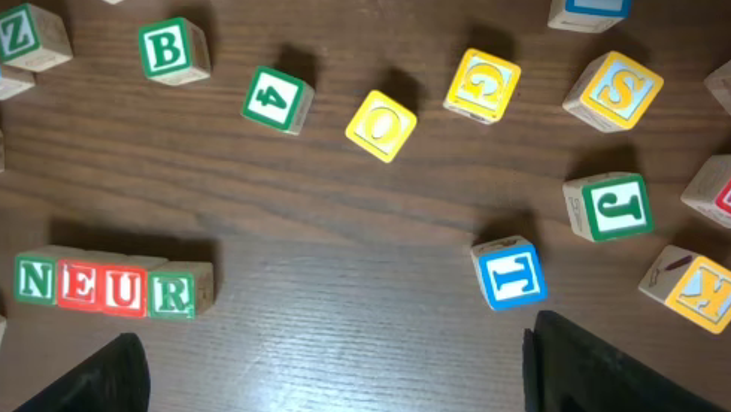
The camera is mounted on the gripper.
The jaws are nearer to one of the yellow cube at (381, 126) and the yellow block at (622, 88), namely the yellow cube.
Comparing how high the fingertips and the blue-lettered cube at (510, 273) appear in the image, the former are lower.
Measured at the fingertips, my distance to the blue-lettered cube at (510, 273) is 19cm.
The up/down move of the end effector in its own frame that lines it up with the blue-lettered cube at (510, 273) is 7cm down.
